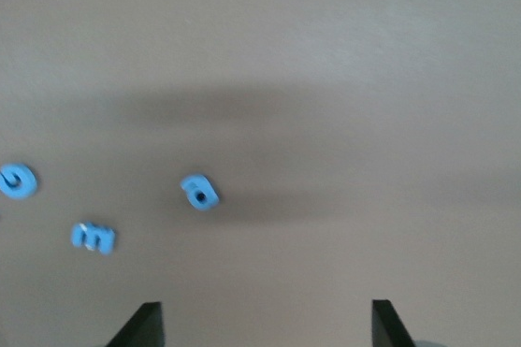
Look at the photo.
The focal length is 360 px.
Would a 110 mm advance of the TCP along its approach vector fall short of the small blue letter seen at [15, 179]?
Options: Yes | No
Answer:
Yes
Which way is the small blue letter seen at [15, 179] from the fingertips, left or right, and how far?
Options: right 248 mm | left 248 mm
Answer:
left 248 mm
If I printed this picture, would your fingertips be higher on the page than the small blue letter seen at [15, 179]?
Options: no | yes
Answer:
no
